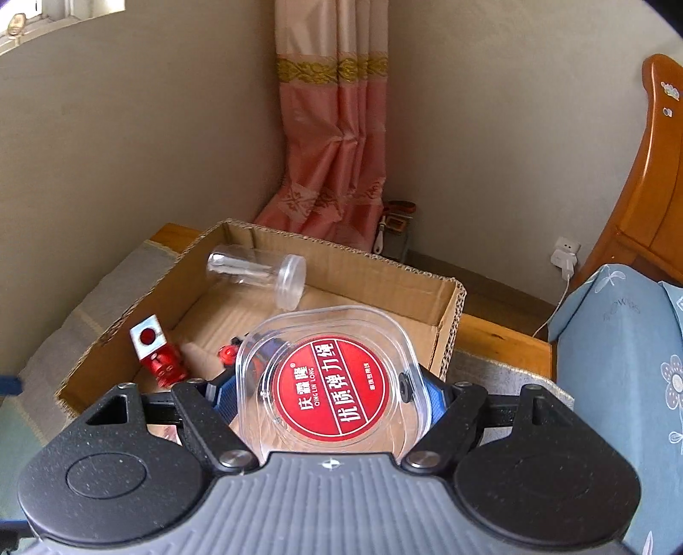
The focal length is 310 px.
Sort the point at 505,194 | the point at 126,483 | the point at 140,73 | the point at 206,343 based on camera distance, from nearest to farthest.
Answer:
the point at 126,483 < the point at 206,343 < the point at 140,73 < the point at 505,194

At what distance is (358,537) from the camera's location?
0.121 ft

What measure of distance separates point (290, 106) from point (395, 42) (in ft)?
1.305

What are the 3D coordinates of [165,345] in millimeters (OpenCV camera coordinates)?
(-128, 41, 221)

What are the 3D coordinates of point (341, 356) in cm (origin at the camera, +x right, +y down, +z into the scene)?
(0.4, 2.3, 11.2)

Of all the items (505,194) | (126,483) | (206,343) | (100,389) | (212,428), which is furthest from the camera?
(505,194)

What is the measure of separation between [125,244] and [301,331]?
474 millimetres

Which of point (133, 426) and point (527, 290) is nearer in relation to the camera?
point (133, 426)

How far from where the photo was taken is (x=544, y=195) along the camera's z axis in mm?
769

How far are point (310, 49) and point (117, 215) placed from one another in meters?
0.466

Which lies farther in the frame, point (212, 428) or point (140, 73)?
point (140, 73)

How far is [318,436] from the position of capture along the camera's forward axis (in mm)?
93

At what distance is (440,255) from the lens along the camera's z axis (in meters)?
1.097

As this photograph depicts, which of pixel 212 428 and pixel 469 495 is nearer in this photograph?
pixel 469 495

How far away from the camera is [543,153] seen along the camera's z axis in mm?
689

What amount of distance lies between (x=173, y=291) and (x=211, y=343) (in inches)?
2.48

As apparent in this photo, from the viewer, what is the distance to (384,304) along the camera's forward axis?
1.021ft

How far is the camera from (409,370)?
0.110 meters

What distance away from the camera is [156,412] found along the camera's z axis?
0.081 metres

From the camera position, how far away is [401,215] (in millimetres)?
983

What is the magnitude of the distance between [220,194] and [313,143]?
0.242m

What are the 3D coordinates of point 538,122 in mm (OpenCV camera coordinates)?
(571, -468, 640)

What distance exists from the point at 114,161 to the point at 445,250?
3.339ft
